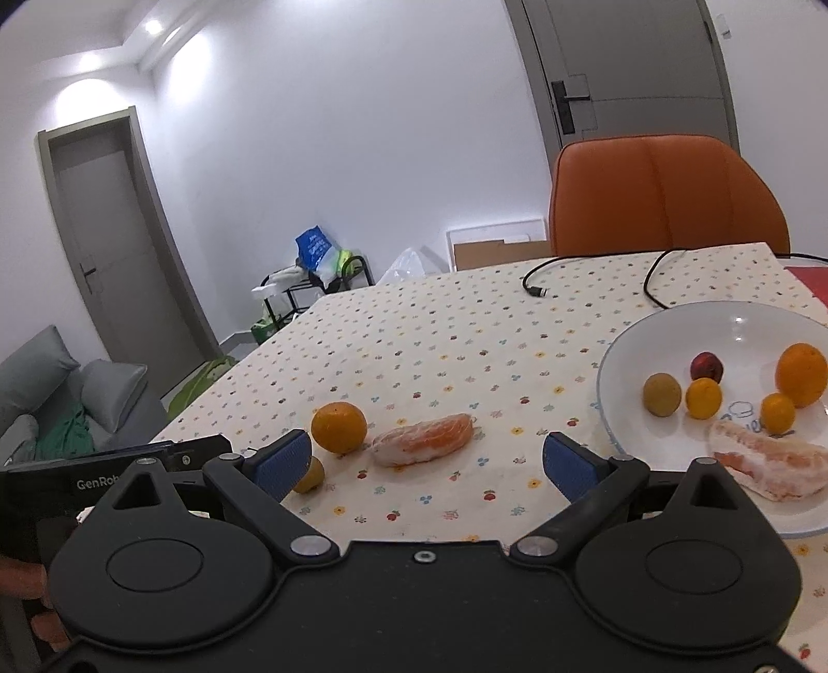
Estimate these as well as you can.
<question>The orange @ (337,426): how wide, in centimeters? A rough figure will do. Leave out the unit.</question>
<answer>4</answer>
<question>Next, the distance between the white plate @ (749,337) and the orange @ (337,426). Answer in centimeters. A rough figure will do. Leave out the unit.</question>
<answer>31</answer>
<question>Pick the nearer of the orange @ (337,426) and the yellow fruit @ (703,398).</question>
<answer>yellow fruit</answer>
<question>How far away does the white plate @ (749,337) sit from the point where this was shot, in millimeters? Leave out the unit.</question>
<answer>213</answer>
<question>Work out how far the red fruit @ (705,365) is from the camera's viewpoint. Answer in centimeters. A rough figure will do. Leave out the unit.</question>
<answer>20</answer>
